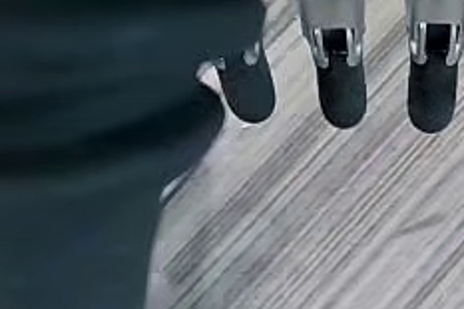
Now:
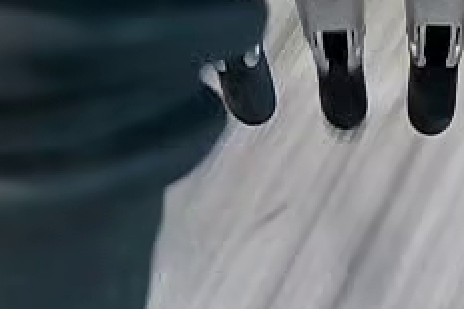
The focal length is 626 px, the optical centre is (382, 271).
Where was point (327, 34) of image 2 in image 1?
on the gripper
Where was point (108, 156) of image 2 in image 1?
on the gripper
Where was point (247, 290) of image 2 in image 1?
[386, 290]
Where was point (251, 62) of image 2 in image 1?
on the gripper
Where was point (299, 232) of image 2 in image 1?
[457, 242]
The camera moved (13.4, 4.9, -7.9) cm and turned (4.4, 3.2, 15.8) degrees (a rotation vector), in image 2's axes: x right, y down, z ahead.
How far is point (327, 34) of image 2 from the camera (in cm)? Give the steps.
Match in image 1: it moves with the camera, so can't triangulate
Depth ~ 14.1 cm
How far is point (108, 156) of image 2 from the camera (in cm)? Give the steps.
Match in image 1: it moves with the camera, so can't triangulate
Depth ~ 5.7 cm
